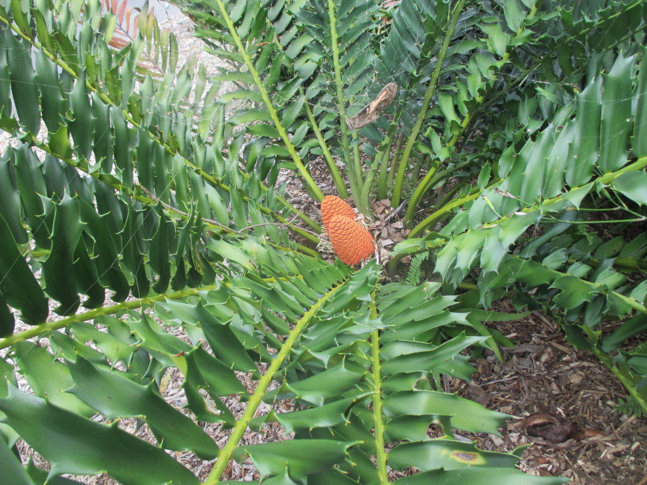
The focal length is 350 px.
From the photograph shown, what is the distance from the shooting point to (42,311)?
0.44 meters

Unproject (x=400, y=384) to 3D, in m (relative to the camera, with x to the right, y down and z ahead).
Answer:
(0.10, 0.19, 0.48)

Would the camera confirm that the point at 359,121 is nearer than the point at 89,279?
No

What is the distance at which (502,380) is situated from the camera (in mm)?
904

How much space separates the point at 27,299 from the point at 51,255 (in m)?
0.07

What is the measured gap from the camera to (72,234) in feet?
1.43

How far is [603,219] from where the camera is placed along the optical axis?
1.07 meters

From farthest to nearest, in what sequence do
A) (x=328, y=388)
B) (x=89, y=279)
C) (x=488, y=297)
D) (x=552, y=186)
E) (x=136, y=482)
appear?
(x=488, y=297), (x=552, y=186), (x=89, y=279), (x=328, y=388), (x=136, y=482)

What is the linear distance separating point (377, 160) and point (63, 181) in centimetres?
75

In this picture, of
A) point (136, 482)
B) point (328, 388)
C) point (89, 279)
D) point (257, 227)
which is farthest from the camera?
point (257, 227)

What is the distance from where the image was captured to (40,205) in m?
0.56

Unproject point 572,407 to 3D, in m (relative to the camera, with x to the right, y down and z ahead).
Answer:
(0.57, 0.38, 0.81)

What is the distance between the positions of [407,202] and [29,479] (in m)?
1.13

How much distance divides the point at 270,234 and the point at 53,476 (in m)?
0.69

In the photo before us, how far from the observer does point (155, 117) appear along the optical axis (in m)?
0.91

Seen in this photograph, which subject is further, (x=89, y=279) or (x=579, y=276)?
(x=579, y=276)

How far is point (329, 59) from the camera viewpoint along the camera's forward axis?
1059 millimetres

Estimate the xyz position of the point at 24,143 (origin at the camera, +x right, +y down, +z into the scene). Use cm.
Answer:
(-52, -17, 62)

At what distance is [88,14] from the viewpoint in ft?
2.92

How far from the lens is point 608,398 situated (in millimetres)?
797

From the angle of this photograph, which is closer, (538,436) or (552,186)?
(552,186)

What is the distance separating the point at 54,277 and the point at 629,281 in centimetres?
115

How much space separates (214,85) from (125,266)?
0.72 meters
